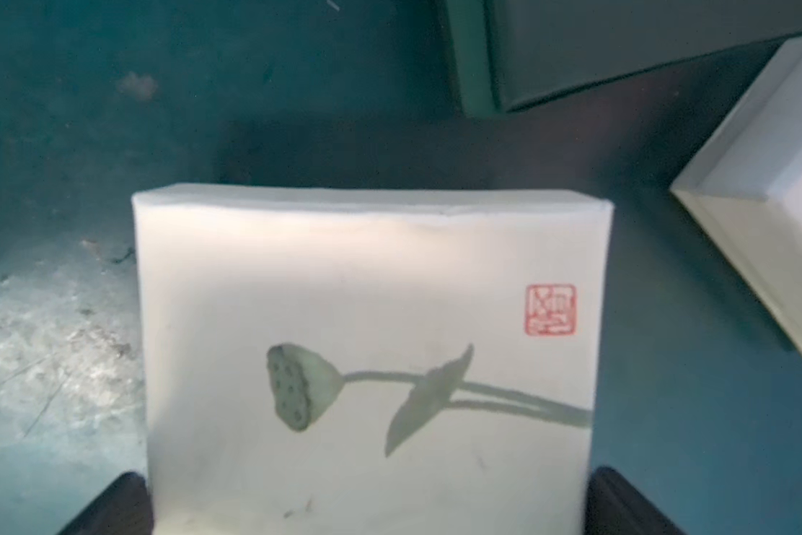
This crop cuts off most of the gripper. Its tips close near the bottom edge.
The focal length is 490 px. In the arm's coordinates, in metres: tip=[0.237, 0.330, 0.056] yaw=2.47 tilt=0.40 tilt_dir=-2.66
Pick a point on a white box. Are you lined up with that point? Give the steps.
White box: at (372, 515)
Going straight down, the gripper lands at: (356, 515)
Error right in the picture ≈ 0.003 m
Error up in the picture ≈ 0.001 m
Picture right, in the arm's axes = (cos(yaw), sin(yaw)) = (cos(2.47), sin(2.47)) = (-0.783, 0.622)
Picture up, in the arm's axes = (-sin(yaw), cos(yaw)) = (-0.622, -0.783)
Move = error right * picture right + error up * picture up = 0.003 * (-0.783, 0.622) + 0.001 * (-0.622, -0.783) = (-0.003, 0.001) m
New position = tip + move = (0.237, 0.330) + (-0.003, 0.001) = (0.234, 0.331) m
Distance to move = sqrt((-0.003)^2 + 0.001^2) = 0.003 m
Lined up (within 0.02 m)? 0.003 < 0.02, so yes
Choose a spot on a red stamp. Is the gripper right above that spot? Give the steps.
Red stamp: at (550, 308)
Going straight down, the gripper lands at: (356, 515)
Error right in the picture ≈ 0.035 m
Error up in the picture ≈ 0.039 m
Picture right, in the arm's axes = (cos(yaw), sin(yaw)) = (cos(2.47), sin(2.47)) = (-0.783, 0.622)
Picture up, in the arm's axes = (-sin(yaw), cos(yaw)) = (-0.622, -0.783)
Move = error right * picture right + error up * picture up = 0.035 * (-0.783, 0.622) + 0.039 * (-0.622, -0.783) = (-0.052, -0.009) m
New position = tip + move = (0.237, 0.330) + (-0.052, -0.009) = (0.185, 0.321) m
Distance to move = sqrt((-0.052)^2 + (-0.009)^2) = 0.053 m
Lined up (within 0.02 m)? 0.053 >= 0.02, so no
